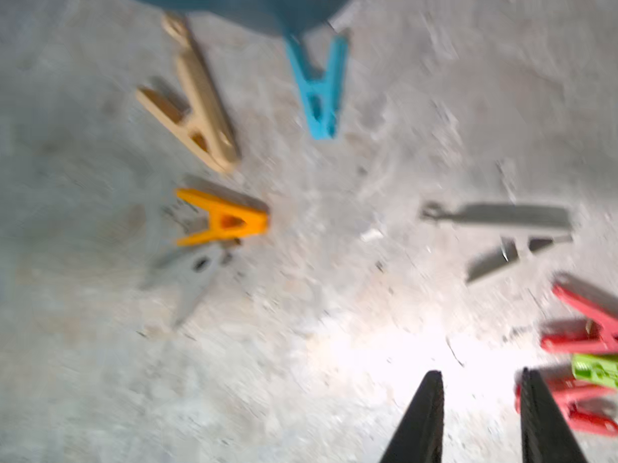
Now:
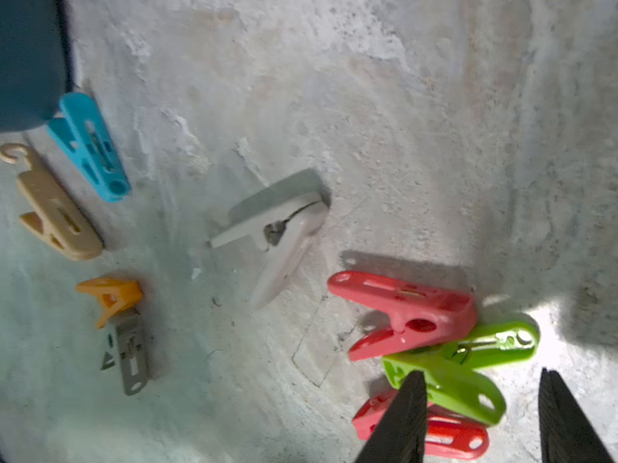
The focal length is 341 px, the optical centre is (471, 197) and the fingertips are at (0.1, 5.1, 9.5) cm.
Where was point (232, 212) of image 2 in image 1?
[463, 206]
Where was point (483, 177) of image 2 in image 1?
out of view
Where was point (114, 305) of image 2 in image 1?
[231, 229]
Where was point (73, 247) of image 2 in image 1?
[222, 156]
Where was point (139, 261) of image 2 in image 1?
[288, 197]
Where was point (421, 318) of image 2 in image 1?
out of view
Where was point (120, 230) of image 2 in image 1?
[281, 161]
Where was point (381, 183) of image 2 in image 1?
[615, 239]
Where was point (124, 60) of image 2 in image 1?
[417, 45]
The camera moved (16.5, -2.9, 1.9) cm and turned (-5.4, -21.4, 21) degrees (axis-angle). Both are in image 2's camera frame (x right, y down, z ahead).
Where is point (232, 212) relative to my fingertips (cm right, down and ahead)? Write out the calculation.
Match in image 1: (463, 206)
Lens distortion: small
With the camera's turn undone = (463, 206) rotated by (5.4, 21.4, -21) degrees = (591, 152)
Shift in x = 591 - 232 = 359 px
Pixels from centre = 591 - 471 = 120 px
Depth = (focal length × move right - pixels from centre × move ahead) / shift = (341 × 16.5 - 120 × 1.9) / 359 = (5626.5 - 228) / 359 = 5398.5 / 359 = 15.0 cm
Right of the camera = (x - centre x) × depth / focal length = (232 - 471) × 15.0 / 341 = -10.5 cm
Down from the camera = (y - centre y) × depth / focal length = (212 - 197) × 15.0 / 341 = 0.7 cm
From the fingertips = (right, down, depth) - fingertips = (-10.5, 0.7, 15.0) - (0.1, 5.1, 9.5) = (-10.6, -4.4, 5.5) cm
Between the fingers? no
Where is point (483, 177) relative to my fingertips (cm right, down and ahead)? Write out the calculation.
Match in image 1: out of view, so can't triangulate
Estimated depth ≈ 10.6 cm
Right of the camera = (x - centre x) × depth / focal length = (483 - 471) × 10.6 / 341 = 0.4 cm
Down from the camera = (y - centre y) × depth / focal length = (177 - 197) × 10.6 / 341 = -0.6 cm
From the fingertips = (right, down, depth) - fingertips = (0.4, -0.6, 10.6) - (0.1, 5.1, 9.5) = (0.3, -5.7, 1.1) cm
Between the fingers? no
